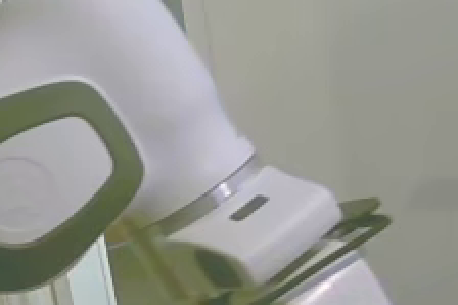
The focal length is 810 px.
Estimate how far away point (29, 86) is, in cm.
38.1
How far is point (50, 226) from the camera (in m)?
0.374
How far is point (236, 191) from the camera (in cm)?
42.9
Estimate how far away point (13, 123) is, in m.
0.363
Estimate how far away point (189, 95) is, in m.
0.417
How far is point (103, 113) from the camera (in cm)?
38.6
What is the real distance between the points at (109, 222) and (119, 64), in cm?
7.8
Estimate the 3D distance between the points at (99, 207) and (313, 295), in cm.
11.1
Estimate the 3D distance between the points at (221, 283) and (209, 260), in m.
0.015
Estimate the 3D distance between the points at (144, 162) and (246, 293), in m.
0.084
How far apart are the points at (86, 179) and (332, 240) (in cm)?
12.5
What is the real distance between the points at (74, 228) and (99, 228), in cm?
1.7
